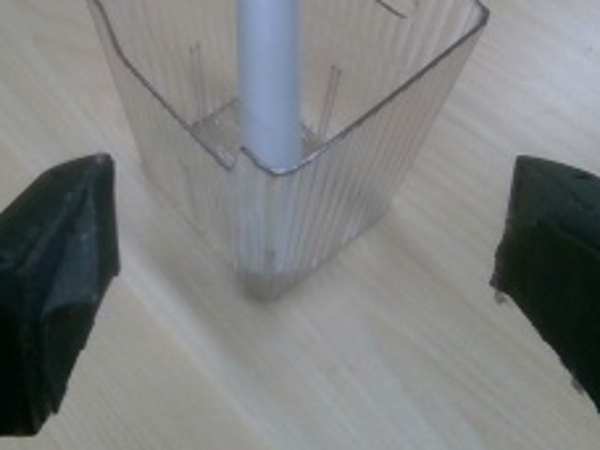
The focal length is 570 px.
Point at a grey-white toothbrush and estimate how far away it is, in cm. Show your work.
Position in the image: (272, 6)
Edges: (239, 4), (299, 3)
Span in pixels = √((299 − 239)² + (4 − 3)²) = 60 px
Actual span ≈ 2.3 cm
Depth = focal length × actual span ÷ span in pixels = 570 × 2.3 ÷ 60 = 21.9 cm
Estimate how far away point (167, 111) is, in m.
0.192
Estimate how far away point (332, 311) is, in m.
0.239
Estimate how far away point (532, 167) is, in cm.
8.9
